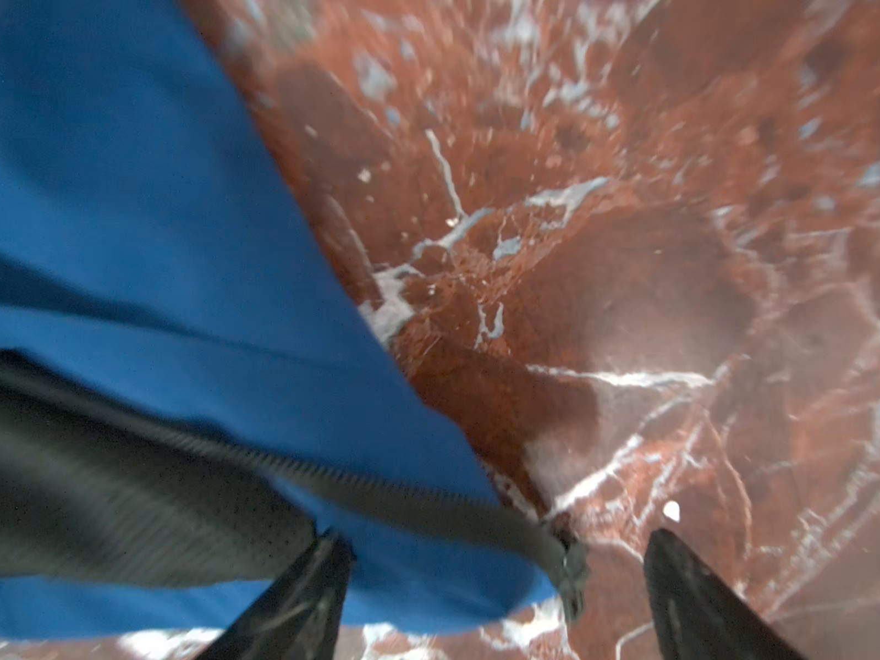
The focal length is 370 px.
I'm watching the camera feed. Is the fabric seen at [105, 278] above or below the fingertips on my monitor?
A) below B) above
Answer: B)
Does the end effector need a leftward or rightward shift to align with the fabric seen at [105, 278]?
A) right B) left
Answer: B)
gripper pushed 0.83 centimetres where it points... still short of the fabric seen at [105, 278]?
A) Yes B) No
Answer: A)
